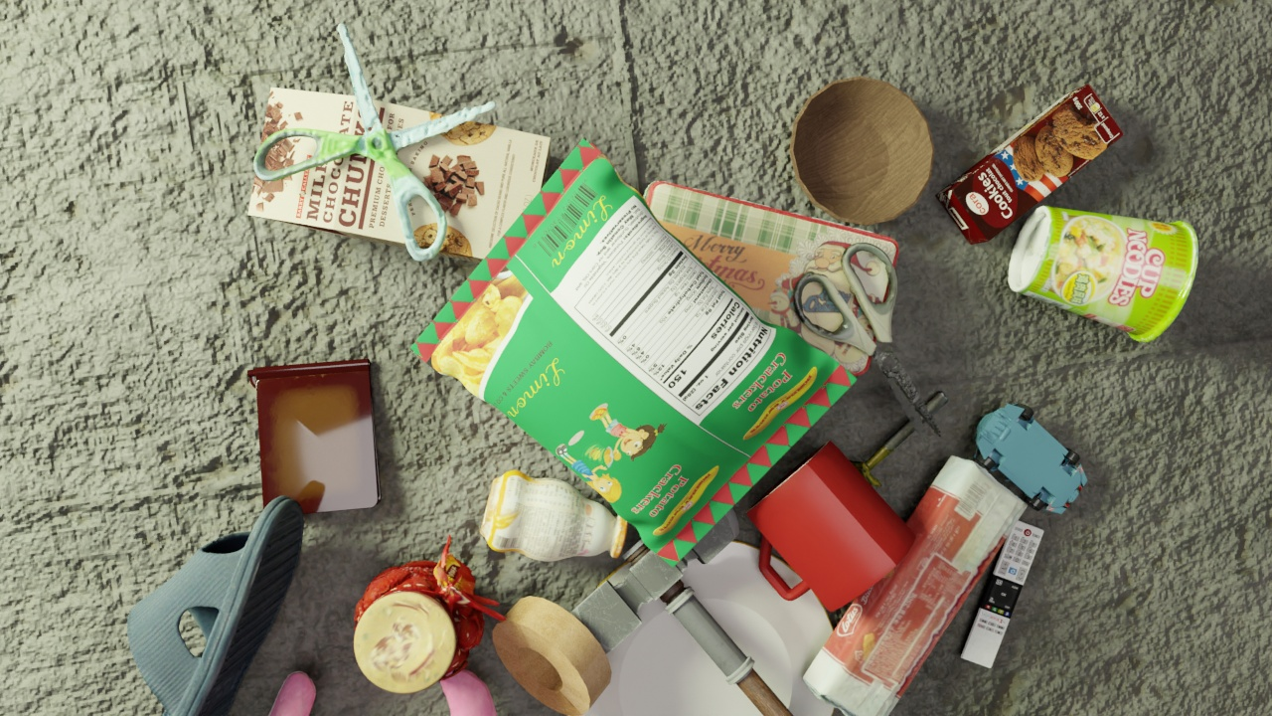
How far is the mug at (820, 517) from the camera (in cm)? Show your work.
Edge pixels: (771, 584), (877, 492)
Physical span across the line of sight ~ 10.9 cm
Span in pixels = sqrt((877 - 771)**2 + (584 - 492)**2) = 140 px
Focal length ~ 910 px
Depth = focal length * physical span / span in pixels = 910 * 10.9 / 140 = 70.8 cm
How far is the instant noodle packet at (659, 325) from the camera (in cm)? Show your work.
Edge pixels: (498, 240), (763, 474)
Physical span across the line of sight ~ 25.1 cm
Span in pixels = sqrt((763 - 498)**2 + (474 - 240)**2) = 354 px
Depth = focal length * physical span / span in pixels = 910 * 25.1 / 354 = 64.5 cm
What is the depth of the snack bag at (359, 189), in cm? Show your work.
Edge pixels: (260, 134), (539, 189)
Physical span across the line of sight ~ 21.1 cm
Span in pixels = sqrt((539 - 260)**2 + (189 - 134)**2) = 284 px
Depth = focal length * physical span / span in pixels = 910 * 21.1 / 284 = 67.6 cm
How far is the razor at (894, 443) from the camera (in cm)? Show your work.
Edge pixels: (862, 475), (948, 399)
Physical span across the line of sight ~ 9.3 cm
Span in pixels = sqrt((948 - 862)**2 + (475 - 399)**2) = 115 px
Depth = focal length * physical span / span in pixels = 910 * 9.3 / 115 = 73.6 cm
